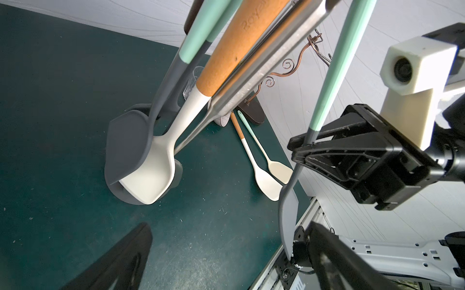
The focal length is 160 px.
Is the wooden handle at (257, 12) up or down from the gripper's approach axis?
Up.
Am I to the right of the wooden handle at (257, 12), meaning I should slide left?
No.
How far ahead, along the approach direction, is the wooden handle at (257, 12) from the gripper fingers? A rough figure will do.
5 cm.
